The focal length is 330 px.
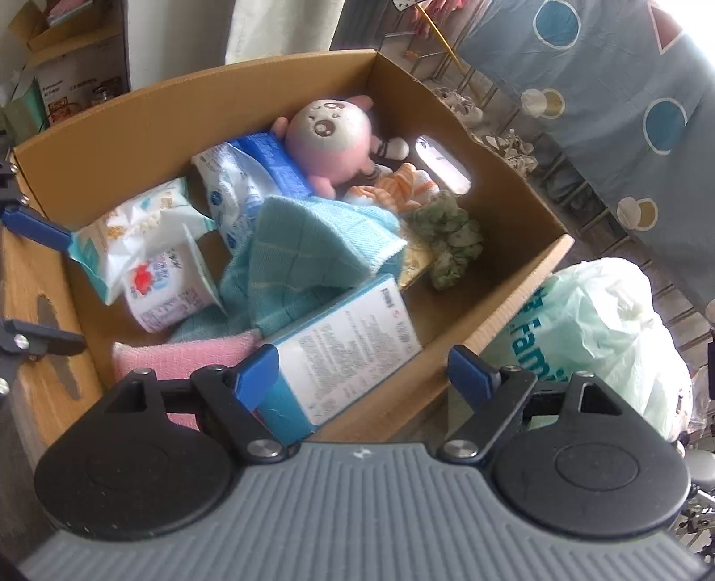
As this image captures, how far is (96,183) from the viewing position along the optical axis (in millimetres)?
211

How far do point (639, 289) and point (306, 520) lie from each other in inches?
12.52

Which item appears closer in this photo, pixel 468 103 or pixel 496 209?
pixel 496 209

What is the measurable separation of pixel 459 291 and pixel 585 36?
1347 mm

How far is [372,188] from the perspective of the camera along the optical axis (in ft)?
1.083

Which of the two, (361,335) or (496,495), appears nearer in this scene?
(496,495)

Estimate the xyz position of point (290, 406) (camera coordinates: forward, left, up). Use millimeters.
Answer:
(221, 48, -91)

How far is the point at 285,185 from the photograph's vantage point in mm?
286

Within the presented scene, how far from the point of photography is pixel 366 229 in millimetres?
231

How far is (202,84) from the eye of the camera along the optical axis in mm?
217

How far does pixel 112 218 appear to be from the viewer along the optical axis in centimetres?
23.1

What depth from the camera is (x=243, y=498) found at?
4.4cm

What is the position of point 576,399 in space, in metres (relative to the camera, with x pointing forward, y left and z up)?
(0.069, -0.056, -0.032)

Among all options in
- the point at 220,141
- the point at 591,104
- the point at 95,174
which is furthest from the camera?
the point at 591,104

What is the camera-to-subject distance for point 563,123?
1093 millimetres

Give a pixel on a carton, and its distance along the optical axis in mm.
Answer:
(344,349), 247 mm

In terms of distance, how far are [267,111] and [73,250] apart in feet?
0.734

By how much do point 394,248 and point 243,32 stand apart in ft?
2.111
